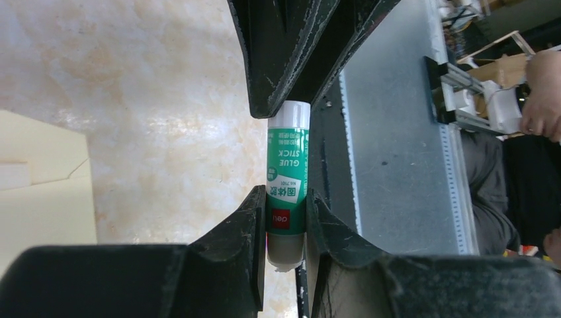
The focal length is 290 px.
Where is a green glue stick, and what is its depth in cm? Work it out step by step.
Location: (289, 124)
Edges: (283, 271), (289, 101)
Span in pixels = sqrt((289 - 283)**2 + (271 - 101)**2) = 170 px
Physical span ~ 7.7 cm
Distance from the camera = focal length * physical span / span in pixels = 290 * 7.7 / 170 = 13.1 cm
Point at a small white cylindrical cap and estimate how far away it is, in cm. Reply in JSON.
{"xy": [285, 245], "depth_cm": 12.8}
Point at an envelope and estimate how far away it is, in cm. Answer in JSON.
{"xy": [47, 218], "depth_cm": 21.2}
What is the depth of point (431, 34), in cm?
74.8
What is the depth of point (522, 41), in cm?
298.3
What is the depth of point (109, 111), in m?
0.251
